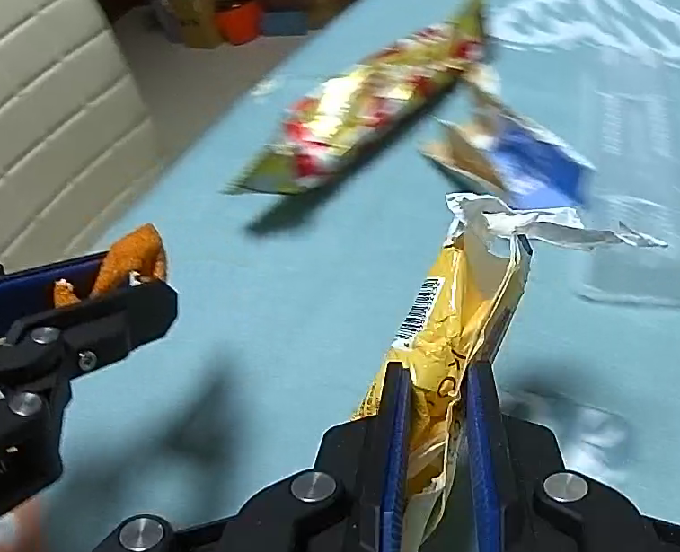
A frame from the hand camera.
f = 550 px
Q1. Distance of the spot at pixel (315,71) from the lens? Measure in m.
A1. Depth: 0.360 m.

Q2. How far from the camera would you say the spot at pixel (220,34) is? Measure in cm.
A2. The depth is 230.3 cm.

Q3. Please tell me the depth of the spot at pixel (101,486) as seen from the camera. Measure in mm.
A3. The depth is 201 mm.

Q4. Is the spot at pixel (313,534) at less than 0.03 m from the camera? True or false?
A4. false

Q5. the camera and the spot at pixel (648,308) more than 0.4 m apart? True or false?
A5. false

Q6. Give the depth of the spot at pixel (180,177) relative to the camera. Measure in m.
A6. Looks like 0.321 m.

